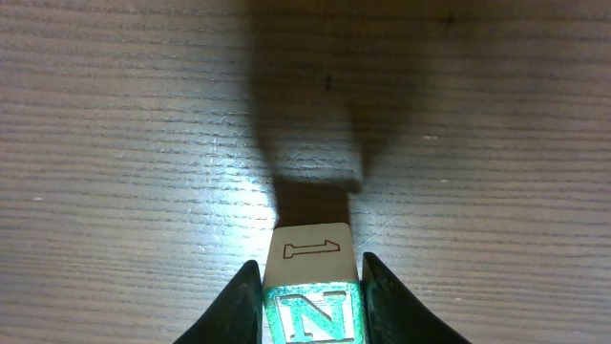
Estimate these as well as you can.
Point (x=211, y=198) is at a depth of 11.5 cm.
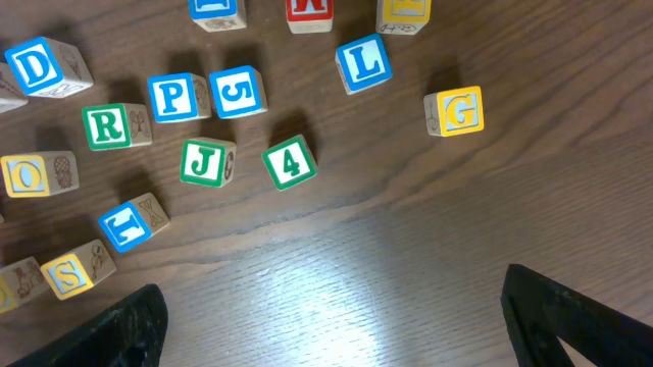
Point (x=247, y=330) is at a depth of 28.6 cm.
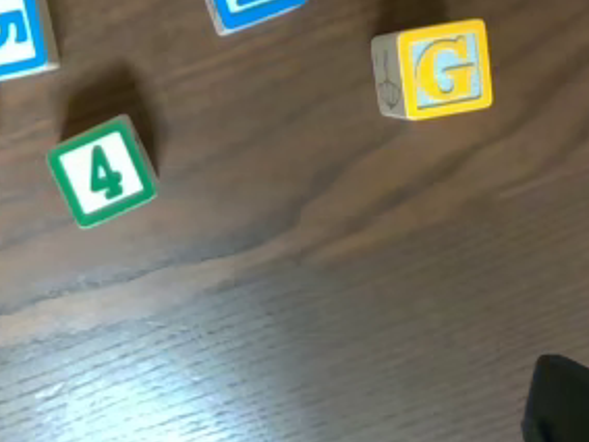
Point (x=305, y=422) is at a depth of 29.1 cm.
